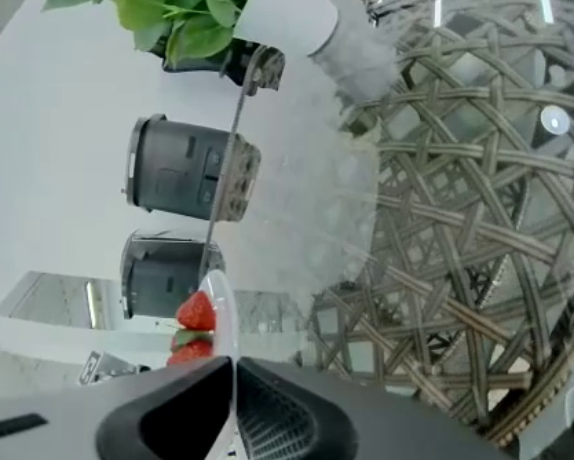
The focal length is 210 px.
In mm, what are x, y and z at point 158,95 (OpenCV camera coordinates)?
(-946, -1122, 1340)

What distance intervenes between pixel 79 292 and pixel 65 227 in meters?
2.786

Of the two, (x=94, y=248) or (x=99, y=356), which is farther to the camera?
(x=94, y=248)

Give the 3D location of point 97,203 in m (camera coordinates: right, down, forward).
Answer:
(-1.631, -0.301, 1.359)

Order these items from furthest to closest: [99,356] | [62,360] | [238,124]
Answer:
[62,360]
[238,124]
[99,356]

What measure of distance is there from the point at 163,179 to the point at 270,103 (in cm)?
94.8

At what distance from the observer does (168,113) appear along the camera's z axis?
1.419 m

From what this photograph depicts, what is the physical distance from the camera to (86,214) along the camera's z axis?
1.334m

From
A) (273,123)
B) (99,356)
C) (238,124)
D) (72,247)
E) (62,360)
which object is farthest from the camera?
(72,247)

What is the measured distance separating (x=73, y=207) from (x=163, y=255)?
3.638 feet

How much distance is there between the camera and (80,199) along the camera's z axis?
127.5cm

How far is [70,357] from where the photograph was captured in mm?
864

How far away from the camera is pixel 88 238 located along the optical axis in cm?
140.9

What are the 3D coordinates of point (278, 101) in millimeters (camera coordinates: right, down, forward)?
(-6, -224, 343)

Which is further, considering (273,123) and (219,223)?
(219,223)

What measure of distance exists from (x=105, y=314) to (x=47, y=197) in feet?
13.366

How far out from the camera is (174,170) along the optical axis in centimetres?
104.9

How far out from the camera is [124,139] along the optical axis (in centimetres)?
132.3

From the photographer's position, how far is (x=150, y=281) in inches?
45.18

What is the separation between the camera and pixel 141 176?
3.187ft

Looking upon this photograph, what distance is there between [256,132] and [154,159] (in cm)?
89.4

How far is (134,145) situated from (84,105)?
1.004 meters

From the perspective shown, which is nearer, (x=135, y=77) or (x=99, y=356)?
(x=99, y=356)
